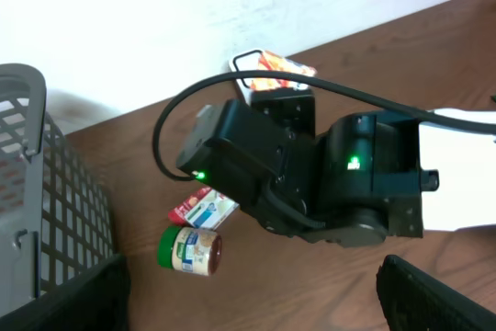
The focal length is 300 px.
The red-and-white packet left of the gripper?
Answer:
Yes.
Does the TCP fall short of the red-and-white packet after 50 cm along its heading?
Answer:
No.
